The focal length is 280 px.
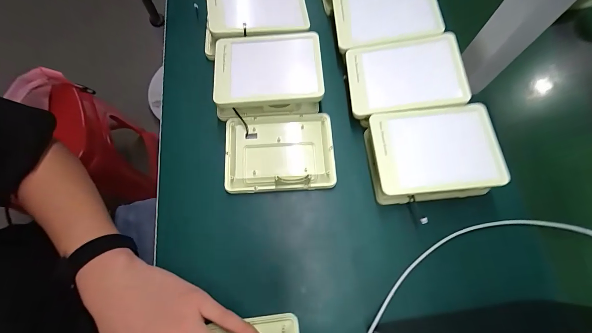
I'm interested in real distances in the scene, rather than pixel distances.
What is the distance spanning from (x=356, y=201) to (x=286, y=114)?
14.4 cm

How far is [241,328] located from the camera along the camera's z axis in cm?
27.1

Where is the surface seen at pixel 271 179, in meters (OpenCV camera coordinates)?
(-0.030, 0.016, 0.335)

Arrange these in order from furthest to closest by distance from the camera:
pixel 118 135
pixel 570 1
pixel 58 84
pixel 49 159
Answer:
pixel 118 135
pixel 58 84
pixel 49 159
pixel 570 1

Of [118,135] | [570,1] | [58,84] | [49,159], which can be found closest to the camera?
[570,1]

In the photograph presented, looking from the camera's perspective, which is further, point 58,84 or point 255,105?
point 58,84

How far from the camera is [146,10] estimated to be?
30.12 inches

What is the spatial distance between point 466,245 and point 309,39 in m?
0.317

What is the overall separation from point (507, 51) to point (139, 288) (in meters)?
0.462

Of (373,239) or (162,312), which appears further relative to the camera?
(373,239)

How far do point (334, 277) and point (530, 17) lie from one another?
0.327 meters

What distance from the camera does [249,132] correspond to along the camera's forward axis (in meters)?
0.352

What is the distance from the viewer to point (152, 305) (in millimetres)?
268

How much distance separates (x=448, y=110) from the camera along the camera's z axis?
1.067ft

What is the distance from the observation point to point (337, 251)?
322 mm

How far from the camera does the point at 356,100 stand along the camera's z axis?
0.348 metres

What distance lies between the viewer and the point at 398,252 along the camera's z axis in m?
0.319

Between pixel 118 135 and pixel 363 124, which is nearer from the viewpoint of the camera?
pixel 363 124

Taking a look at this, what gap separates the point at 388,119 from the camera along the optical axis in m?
0.329

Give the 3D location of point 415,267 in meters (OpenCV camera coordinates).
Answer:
(0.133, 0.113, 0.311)

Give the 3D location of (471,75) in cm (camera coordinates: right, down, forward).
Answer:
(21.8, -11.3, 34.8)

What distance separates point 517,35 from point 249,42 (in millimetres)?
302

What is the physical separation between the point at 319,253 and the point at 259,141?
153 millimetres
